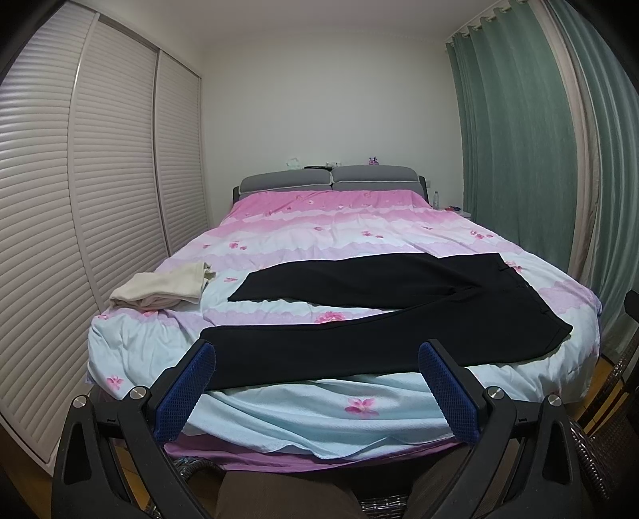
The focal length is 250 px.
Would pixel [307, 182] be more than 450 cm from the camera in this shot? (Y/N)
N
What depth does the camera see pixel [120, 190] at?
114.2 cm or so.
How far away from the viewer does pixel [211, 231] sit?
That's 139.3 cm.
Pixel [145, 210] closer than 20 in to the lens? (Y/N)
N
